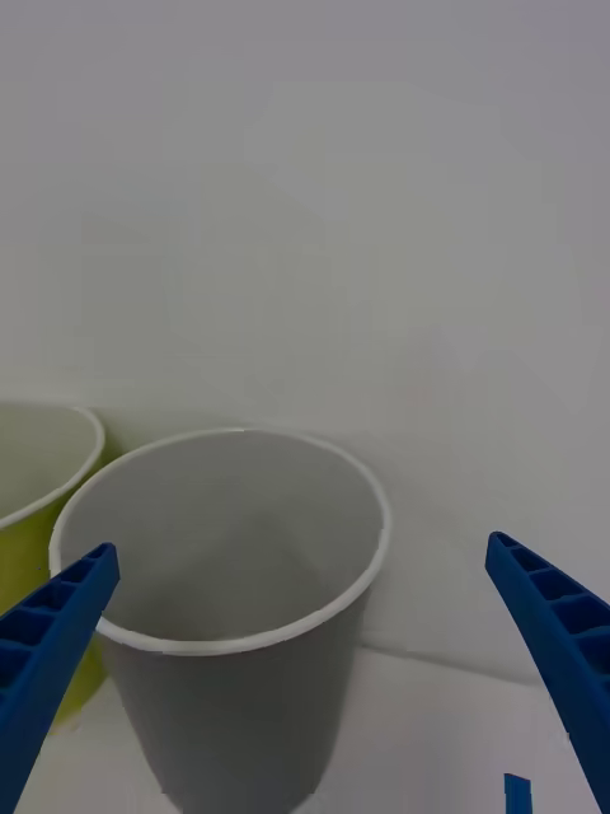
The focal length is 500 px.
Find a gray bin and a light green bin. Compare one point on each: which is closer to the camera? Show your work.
Gray bin: pixel (234, 662), depth ≈ 23.7 cm
Light green bin: pixel (31, 509), depth ≈ 31.7 cm
Comparison: 23.7 < 31.7
Closer to the camera: gray bin
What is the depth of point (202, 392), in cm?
40.8
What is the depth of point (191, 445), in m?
0.40
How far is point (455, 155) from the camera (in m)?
0.30
